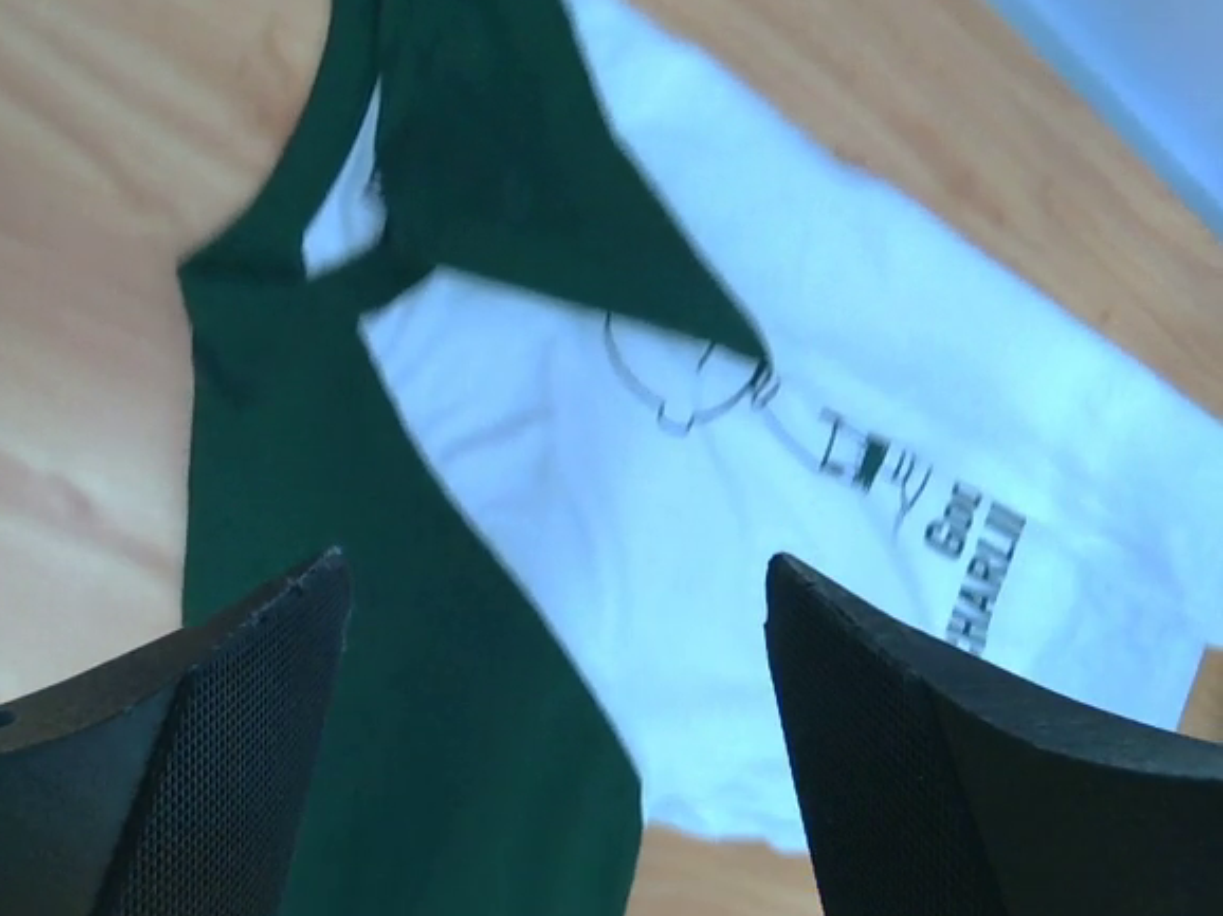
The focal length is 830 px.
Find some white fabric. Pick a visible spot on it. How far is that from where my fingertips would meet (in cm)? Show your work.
Where the fingertips would meet: pixel (554, 576), depth ≈ 14.9 cm
White fabric: pixel (1033, 521), depth ≈ 48.6 cm
Forward = object depth − fingertip depth = 48.6 − 14.9 = 33.7 cm
Right of the fingertips ≈ 28.2 cm
Down from the fingertips ≈ 1.4 cm
Distance = √(forward² + right² + down²) = √(33.7² + 28.2² + 1.4²) = 44.0 cm
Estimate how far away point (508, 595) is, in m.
0.372
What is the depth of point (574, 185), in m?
0.356
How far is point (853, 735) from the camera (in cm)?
10.3
